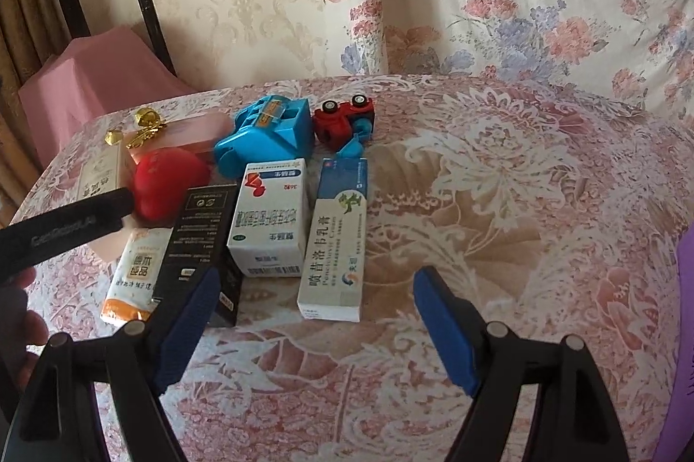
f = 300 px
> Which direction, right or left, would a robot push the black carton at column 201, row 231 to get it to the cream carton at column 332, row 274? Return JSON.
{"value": "right"}
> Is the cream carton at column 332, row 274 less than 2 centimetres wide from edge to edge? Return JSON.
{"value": false}
